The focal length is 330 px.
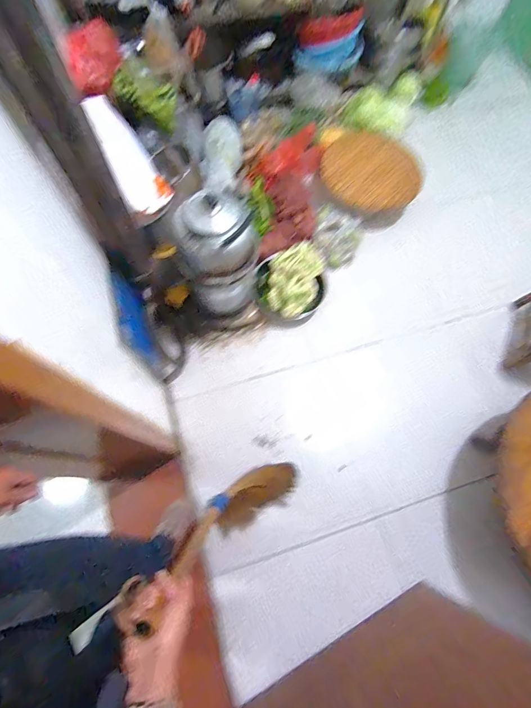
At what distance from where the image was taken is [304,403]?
134.0 cm

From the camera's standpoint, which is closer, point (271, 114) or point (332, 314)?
point (332, 314)

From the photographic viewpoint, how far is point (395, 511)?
1186mm

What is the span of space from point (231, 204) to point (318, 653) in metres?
1.382

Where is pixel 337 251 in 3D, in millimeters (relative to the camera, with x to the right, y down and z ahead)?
(327, -466, 1526)

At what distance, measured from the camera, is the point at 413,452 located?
1.289 m

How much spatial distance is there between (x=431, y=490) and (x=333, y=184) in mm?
1385

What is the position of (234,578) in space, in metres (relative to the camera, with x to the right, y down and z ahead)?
(-0.105, 0.755, 1.123)

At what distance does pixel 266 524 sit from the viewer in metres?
1.188

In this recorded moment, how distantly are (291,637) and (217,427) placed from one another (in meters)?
0.712

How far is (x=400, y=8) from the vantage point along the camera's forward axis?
1715mm

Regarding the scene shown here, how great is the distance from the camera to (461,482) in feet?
3.979

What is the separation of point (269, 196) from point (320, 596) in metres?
1.651

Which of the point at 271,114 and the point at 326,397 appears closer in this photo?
the point at 326,397

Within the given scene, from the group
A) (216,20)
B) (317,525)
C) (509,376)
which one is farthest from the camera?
(216,20)

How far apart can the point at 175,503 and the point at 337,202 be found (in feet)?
4.795

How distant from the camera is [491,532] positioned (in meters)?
1.053

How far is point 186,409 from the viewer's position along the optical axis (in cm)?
134.3

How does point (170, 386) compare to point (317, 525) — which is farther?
point (170, 386)

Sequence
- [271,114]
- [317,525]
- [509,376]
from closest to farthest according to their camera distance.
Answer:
[317,525]
[509,376]
[271,114]

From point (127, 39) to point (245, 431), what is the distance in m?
1.642

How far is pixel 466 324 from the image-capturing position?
148.9 cm

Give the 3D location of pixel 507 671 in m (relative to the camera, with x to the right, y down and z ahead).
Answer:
(0.452, 0.592, 0.625)
